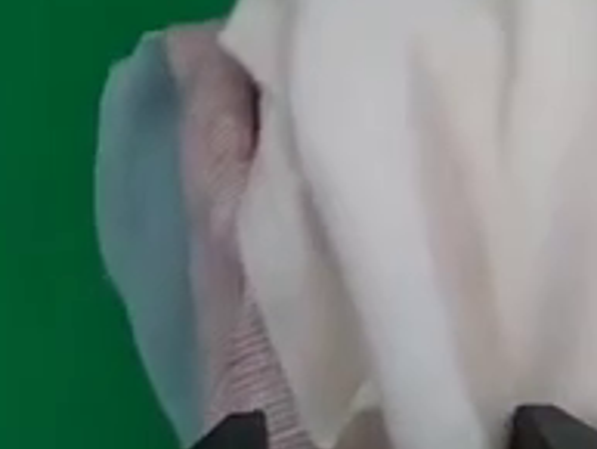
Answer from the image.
Question: What's the depth of the spot at column 579, row 274 in this frame?
Answer: 109 millimetres.

Question: Seen from the camera, which is farther off, the spot at column 26, row 413 or the spot at column 428, row 38?
Answer: The spot at column 26, row 413.

Question: Tell me the depth offset from the spot at column 400, row 373 to the spot at column 35, row 301.
Answer: 161 millimetres.

Question: dist the spot at column 400, row 373 to the spot at column 428, row 38?
Answer: 42 millimetres.

Question: Tell me the distance from the viewpoint to the spot at column 394, row 239.
Answer: 110 millimetres.

Question: Q: distance between the spot at column 394, row 239 and the spot at column 579, row 274?
Answer: 21 millimetres.

Question: Camera distance of the spot at column 419, row 363?
Answer: 105 millimetres.

